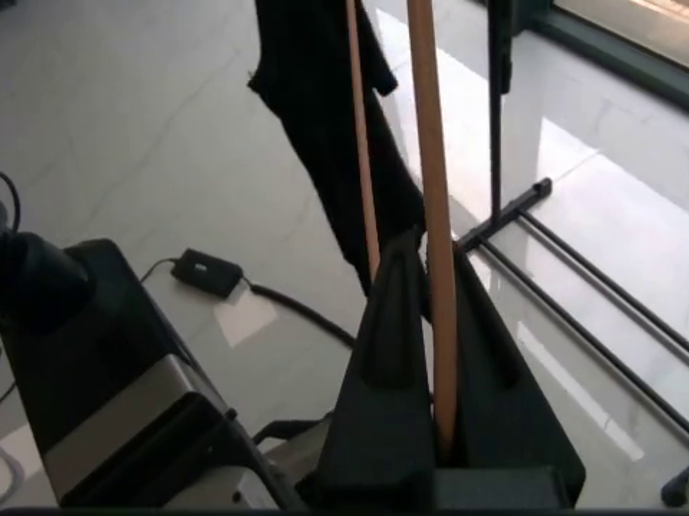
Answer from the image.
The scene depth at the point at (249, 369) is 3.9 feet.
Seen from the camera, the point at (567, 413) lies at a depth of 3.2 feet.
The difference in camera distance, the point at (251, 197) minus the point at (95, 486), is 3.6 feet.
Relative to the camera, the point at (617, 351) sits at a depth of 3.2 feet.
Along the camera's viewing axis, the point at (172, 188) is 5.3 feet out.
The range from the camera to the point at (48, 60) is 7.5 feet.
